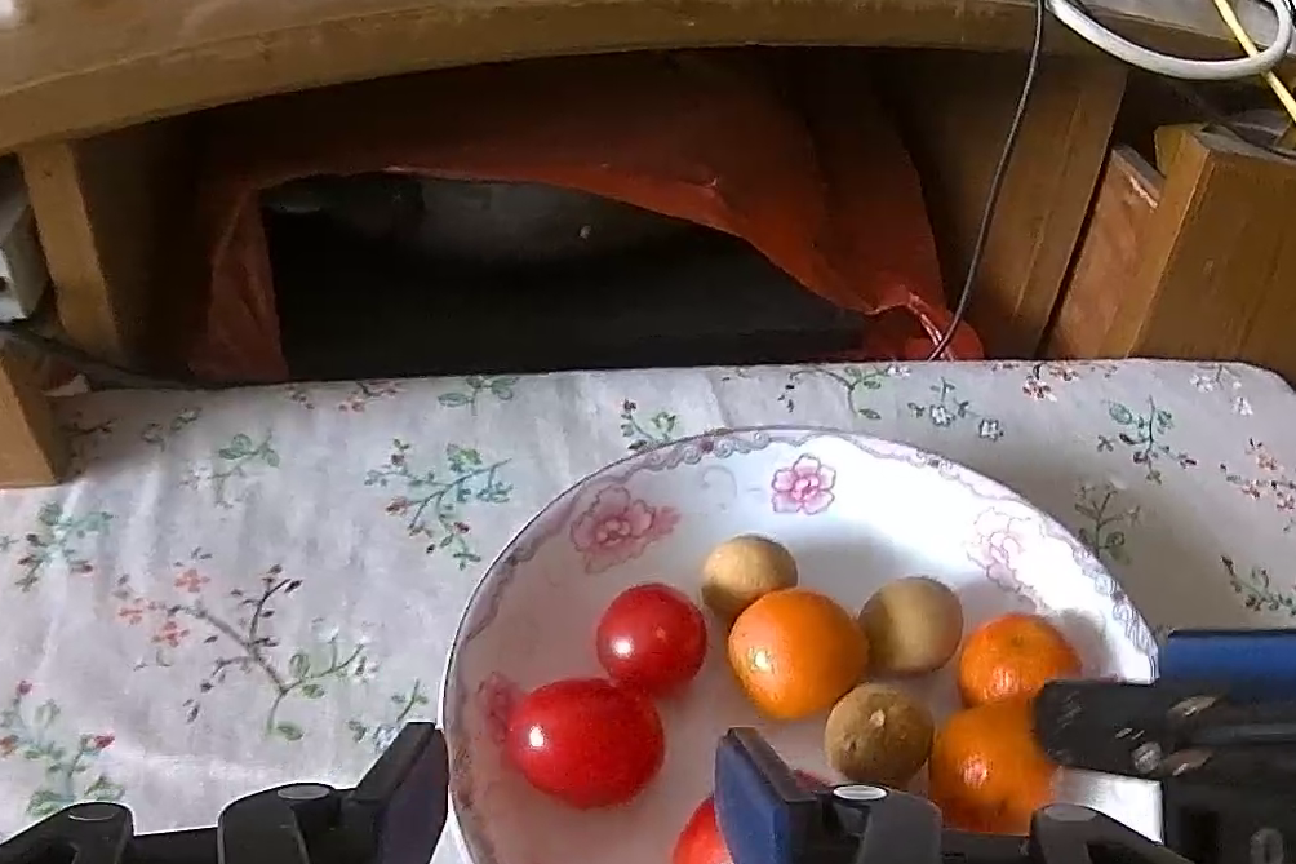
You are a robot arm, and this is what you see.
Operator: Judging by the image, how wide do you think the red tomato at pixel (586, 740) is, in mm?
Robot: 35 mm
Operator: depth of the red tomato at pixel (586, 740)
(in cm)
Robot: 21.2 cm
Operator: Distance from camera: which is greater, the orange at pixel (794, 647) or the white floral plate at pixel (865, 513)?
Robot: The white floral plate
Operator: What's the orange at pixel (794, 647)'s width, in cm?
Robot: 3.2 cm
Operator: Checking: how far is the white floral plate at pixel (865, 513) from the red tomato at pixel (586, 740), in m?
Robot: 0.118 m
